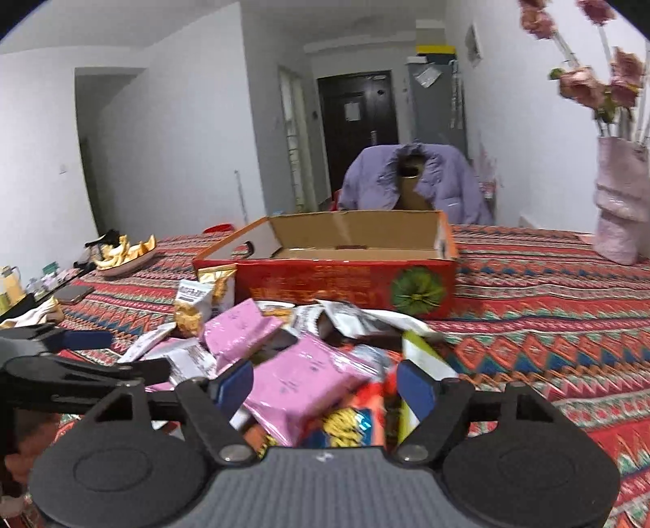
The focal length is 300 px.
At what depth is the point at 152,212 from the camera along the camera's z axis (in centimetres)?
323.7

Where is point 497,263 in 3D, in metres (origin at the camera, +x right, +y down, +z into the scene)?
(0.270, -0.047, 0.422)

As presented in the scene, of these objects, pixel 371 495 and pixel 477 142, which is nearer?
pixel 371 495

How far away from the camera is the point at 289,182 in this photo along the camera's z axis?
3.396m

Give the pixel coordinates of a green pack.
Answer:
[422,358]

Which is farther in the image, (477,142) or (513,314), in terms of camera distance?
(477,142)

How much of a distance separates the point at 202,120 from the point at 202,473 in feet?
10.957

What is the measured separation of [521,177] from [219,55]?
113.40 inches

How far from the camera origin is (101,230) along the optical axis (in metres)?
3.628

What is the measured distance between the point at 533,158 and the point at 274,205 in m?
2.572

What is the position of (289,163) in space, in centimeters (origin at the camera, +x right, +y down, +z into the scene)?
(-44.7, -156.3, 338.2)

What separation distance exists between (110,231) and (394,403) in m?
2.706

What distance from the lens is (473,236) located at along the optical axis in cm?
54.3

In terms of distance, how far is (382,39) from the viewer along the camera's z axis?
3.161 metres

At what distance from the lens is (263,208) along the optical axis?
113.78 inches

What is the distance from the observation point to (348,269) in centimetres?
31.3

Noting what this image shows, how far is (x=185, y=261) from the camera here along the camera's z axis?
0.612 m

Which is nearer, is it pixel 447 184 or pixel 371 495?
pixel 371 495
